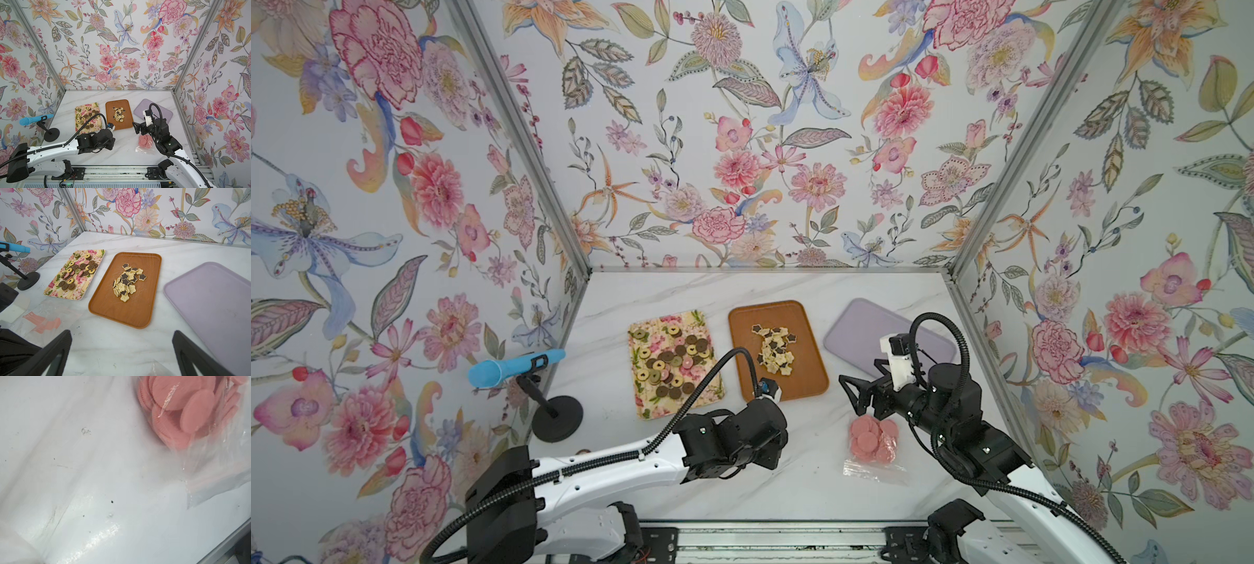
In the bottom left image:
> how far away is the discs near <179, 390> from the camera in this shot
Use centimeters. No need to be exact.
25
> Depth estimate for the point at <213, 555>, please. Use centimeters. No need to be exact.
31
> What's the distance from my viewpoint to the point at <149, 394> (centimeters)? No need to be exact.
26
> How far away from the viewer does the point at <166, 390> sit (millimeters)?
252
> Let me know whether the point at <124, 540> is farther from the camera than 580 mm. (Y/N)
N
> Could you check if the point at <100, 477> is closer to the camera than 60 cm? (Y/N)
Y
